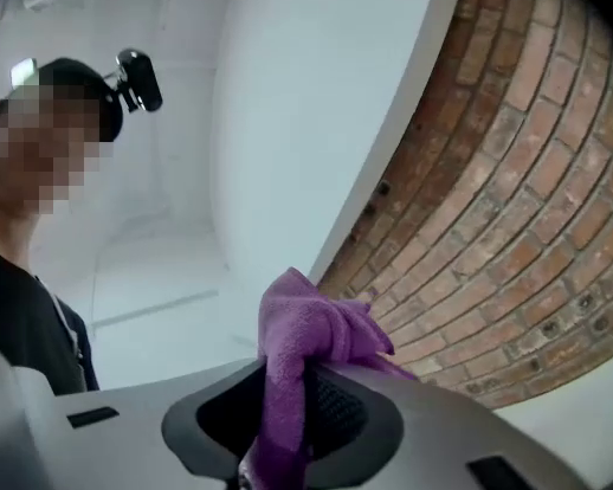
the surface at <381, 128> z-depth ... 321mm
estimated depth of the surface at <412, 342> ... 462mm
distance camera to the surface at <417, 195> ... 422mm
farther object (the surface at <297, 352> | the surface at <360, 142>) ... the surface at <360, 142>
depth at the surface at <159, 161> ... 1306mm
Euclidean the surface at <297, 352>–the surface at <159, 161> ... 2024mm
